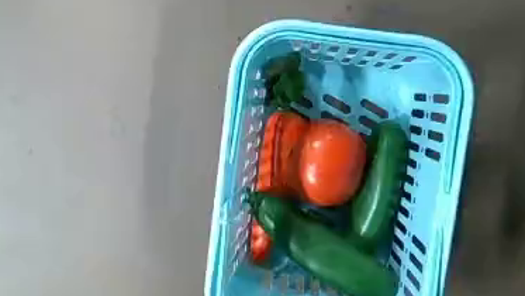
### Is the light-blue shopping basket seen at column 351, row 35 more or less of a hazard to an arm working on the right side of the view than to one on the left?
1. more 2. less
1

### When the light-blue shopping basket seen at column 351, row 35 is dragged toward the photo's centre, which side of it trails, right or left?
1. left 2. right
2

